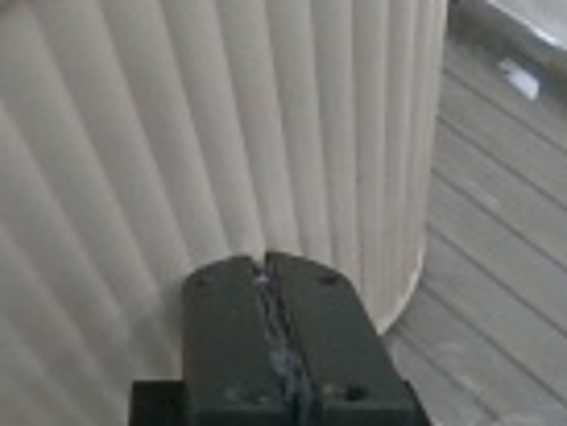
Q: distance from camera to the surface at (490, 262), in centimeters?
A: 17.2
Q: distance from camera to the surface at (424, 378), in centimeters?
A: 16.1
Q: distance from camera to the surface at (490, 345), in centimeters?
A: 16.3
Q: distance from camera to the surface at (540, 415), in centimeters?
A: 15.7
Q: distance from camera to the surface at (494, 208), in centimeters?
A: 17.7
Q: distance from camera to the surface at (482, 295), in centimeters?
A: 16.8
